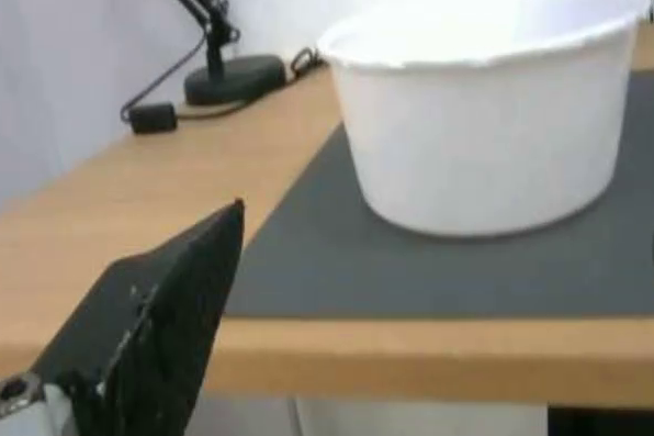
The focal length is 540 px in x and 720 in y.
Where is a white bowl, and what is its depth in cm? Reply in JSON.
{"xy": [484, 97], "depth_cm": 29.4}
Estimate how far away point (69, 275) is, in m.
0.397
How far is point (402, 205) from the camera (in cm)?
34.7
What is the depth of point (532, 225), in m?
0.337
